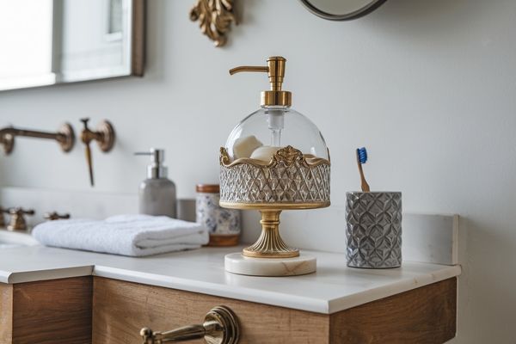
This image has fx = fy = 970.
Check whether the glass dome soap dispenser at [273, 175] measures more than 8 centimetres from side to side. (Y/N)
Y
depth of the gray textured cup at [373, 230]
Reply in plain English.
That's 144 centimetres.
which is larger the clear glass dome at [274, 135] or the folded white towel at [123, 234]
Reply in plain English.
bigger is the folded white towel
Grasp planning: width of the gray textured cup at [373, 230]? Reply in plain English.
Something like 8 centimetres.
